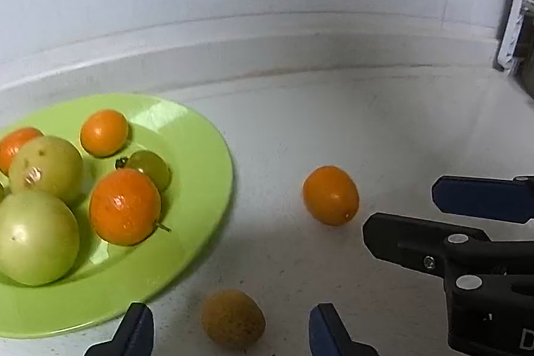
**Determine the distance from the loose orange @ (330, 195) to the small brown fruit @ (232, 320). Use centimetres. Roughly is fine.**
9

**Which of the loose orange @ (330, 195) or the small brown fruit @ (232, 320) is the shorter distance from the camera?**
small brown fruit

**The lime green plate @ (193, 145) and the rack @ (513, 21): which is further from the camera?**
rack

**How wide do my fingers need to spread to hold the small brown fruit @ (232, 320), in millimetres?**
30

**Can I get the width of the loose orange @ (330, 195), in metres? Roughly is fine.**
0.03

